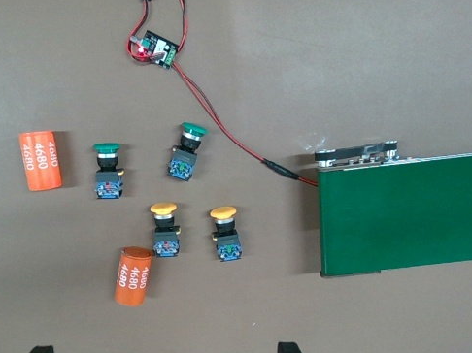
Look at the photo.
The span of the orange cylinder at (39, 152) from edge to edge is 5 cm.
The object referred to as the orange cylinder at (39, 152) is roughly 8 cm long.
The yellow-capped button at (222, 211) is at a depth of 56 cm.
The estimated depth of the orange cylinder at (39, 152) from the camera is 52 cm.
